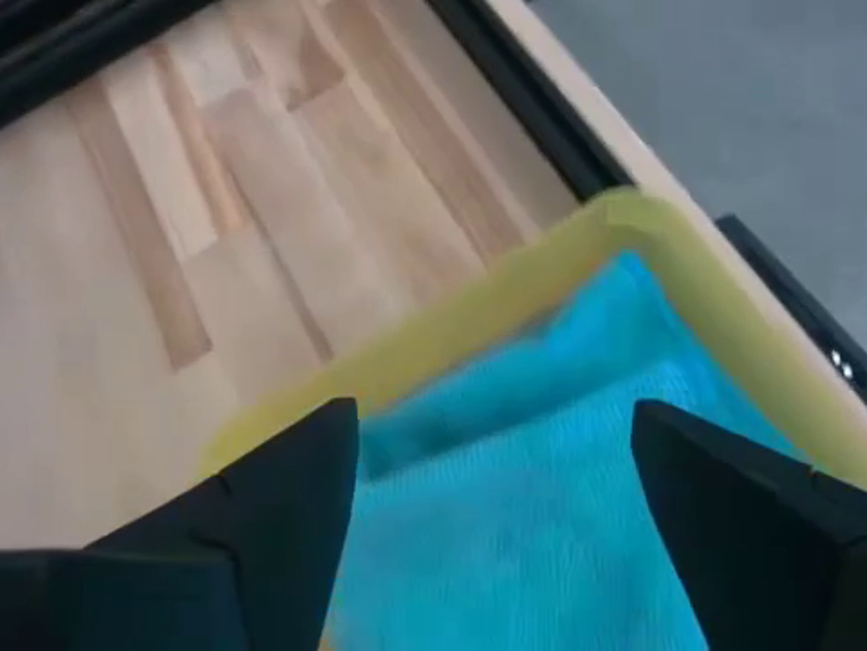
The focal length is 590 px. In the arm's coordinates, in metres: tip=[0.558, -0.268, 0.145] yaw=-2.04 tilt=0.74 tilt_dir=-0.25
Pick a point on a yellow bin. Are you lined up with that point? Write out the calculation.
Yellow bin: at (741, 324)
Where the gripper would land if lowered straight down: (542, 473)
Offset right in the picture: about 0.066 m
Offset up in the picture: about 0.045 m
Picture right, in the arm's axes = (cos(yaw), sin(yaw)) = (cos(-2.04), sin(-2.04)) = (-0.452, -0.892)
Picture up, in the arm's axes = (-sin(yaw), cos(yaw)) = (0.892, -0.452)
Move = offset right * picture right + offset up * picture up = 0.066 * (-0.452, -0.892) + 0.045 * (0.892, -0.452) = (0.010, -0.079) m
Target = tip + move = (0.558, -0.268) + (0.010, -0.079) = (0.568, -0.347) m
Length of the move = sqrt(0.010^2 + (-0.079)^2) = 0.080 m
Lined up (within 0.02 m)? 0.080 >= 0.02, so no
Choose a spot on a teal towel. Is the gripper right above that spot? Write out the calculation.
Teal towel: at (504, 557)
Where the gripper would land if lowered straight down: (542, 473)
Offset right in the picture: about -0.013 m
Offset up in the picture: about -0.025 m
Picture right, in the arm's axes = (cos(yaw), sin(yaw)) = (cos(-2.04), sin(-2.04)) = (-0.452, -0.892)
Picture up, in the arm's axes = (-sin(yaw), cos(yaw)) = (0.892, -0.452)
Move = offset right * picture right + offset up * picture up = -0.013 * (-0.452, -0.892) + (-0.025) * (0.892, -0.452) = (-0.016, 0.023) m
Target = tip + move = (0.558, -0.268) + (-0.016, 0.023) = (0.542, -0.245) m
Length of the move = sqrt((-0.016)^2 + 0.023^2) = 0.028 m
Lined up (within 0.02 m)? 0.028 >= 0.02, so no
